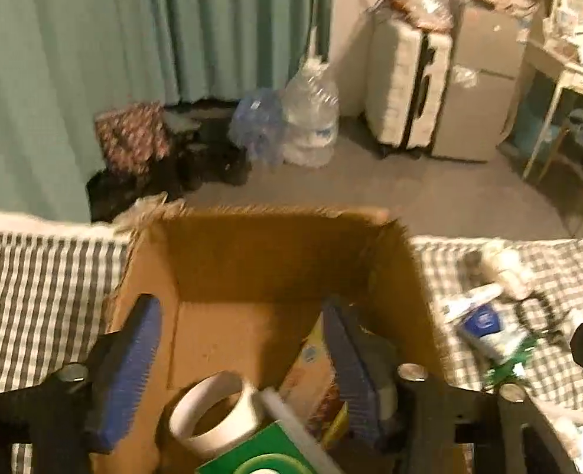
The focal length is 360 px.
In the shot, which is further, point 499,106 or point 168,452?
point 499,106

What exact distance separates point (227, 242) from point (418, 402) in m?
0.245

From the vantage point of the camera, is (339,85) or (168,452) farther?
(339,85)

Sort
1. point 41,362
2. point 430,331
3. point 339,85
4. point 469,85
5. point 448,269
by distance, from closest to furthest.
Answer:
1. point 430,331
2. point 41,362
3. point 448,269
4. point 469,85
5. point 339,85

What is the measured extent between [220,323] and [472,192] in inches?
58.04

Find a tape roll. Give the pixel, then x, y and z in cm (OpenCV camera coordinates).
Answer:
[217, 411], at (-6.3, 16.2, 30.1)

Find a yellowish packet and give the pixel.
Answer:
[314, 373]

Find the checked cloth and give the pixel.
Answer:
[19, 296]

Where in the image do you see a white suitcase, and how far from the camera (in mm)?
(409, 89), 1372 mm

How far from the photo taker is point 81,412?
0.063 meters

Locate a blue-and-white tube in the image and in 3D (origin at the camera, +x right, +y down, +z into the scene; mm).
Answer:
[485, 322], at (221, 99, 360)

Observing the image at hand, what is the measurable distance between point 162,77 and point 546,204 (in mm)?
2051

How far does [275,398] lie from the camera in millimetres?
252

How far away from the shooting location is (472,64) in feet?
4.193

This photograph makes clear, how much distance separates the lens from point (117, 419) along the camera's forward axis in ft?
0.231

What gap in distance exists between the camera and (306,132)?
54.60 inches

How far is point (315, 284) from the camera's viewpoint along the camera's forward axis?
13.87 inches

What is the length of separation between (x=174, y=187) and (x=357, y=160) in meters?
0.806

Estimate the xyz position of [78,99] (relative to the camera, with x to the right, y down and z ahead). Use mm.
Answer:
(-695, -449, 983)

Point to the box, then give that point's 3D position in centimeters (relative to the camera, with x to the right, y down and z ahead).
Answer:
(255,266), at (-3.2, 2.7, 32.8)

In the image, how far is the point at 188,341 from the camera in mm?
343

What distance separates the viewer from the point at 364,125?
180.3cm

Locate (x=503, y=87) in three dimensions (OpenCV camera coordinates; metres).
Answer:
(0.991, -0.643, 1.345)
